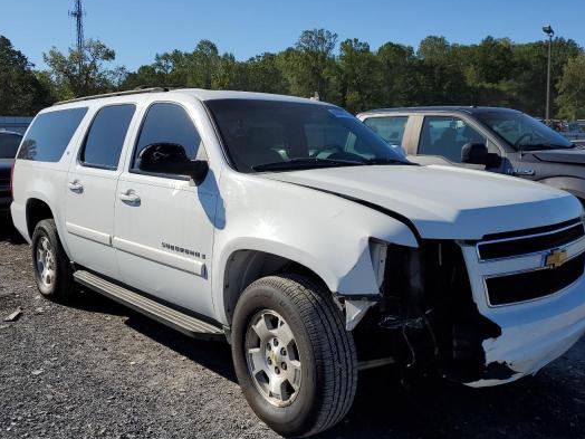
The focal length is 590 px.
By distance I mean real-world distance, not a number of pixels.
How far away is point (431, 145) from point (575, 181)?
6.15ft

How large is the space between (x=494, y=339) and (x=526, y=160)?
14.5ft

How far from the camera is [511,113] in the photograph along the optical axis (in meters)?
7.69

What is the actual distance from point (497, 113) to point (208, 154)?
16.4 feet

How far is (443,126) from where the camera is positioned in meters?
7.45

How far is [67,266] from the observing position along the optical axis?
539 centimetres

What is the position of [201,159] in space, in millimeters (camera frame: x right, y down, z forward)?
(-579, -384, 3739)

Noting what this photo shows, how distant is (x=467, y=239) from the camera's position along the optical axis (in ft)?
8.90

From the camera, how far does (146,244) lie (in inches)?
158

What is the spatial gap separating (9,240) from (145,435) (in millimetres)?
7107

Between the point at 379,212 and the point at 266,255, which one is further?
the point at 266,255

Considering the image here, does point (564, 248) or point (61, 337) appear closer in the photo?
point (564, 248)

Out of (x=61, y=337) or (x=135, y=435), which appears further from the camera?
(x=61, y=337)

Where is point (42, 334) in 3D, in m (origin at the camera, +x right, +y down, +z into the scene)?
(-2.04, 0.94, 4.78)

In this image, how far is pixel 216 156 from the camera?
3625 millimetres

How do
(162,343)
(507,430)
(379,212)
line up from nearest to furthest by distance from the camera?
(379,212) < (507,430) < (162,343)

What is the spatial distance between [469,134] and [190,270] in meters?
4.71

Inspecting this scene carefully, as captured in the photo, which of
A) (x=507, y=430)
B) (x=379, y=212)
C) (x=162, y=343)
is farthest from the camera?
(x=162, y=343)

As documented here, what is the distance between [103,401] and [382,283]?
1.95m

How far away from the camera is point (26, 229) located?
5.96 metres

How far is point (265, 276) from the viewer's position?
3417mm

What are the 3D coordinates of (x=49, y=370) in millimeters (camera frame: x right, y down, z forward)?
(-1677, 1040, 4047)

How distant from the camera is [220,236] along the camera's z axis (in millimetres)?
3418
